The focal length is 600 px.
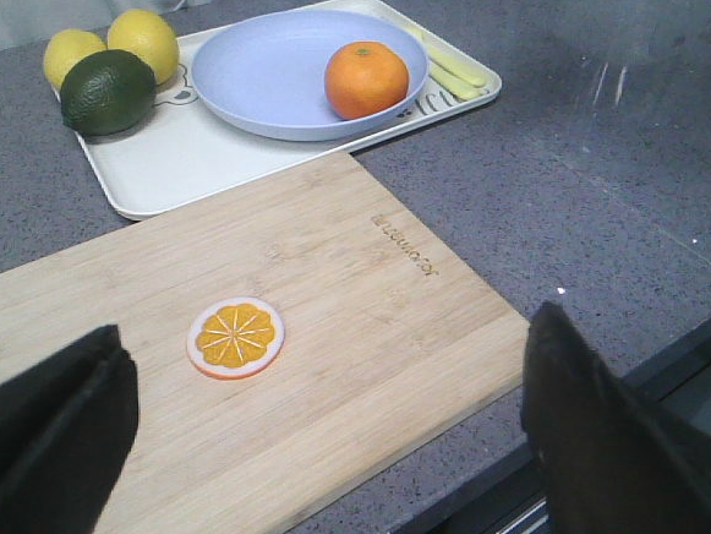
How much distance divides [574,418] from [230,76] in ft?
1.87

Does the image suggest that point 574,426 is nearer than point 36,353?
Yes

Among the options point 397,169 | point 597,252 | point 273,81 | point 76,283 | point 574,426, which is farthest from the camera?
point 273,81

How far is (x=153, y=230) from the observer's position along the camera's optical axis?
42.3 cm

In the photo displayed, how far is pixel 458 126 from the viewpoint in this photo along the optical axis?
533 mm

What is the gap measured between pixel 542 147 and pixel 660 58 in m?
0.22

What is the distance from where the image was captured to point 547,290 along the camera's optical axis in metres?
0.40

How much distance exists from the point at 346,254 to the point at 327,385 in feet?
0.34

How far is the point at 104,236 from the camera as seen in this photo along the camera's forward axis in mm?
417

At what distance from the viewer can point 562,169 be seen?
1.599 feet

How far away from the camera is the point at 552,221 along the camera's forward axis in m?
0.45

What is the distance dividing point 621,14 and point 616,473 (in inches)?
29.01

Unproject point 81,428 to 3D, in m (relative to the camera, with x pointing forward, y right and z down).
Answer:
(0.084, -0.038, 0.022)

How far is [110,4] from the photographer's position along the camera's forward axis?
0.68m

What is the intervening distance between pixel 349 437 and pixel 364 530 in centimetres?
4.4

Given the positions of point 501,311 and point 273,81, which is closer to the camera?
point 501,311

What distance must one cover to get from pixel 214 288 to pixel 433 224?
6.53 inches

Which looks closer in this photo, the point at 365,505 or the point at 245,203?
the point at 365,505

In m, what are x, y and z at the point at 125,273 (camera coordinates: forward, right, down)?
(0.394, -0.151, 0.004)

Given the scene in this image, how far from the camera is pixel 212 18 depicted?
70.3 centimetres

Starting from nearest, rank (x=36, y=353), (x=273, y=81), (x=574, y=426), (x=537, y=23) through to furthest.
1. (x=574, y=426)
2. (x=36, y=353)
3. (x=273, y=81)
4. (x=537, y=23)

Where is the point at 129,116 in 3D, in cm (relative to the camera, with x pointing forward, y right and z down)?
(50.7, -19.3, -12.8)

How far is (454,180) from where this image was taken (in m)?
0.48
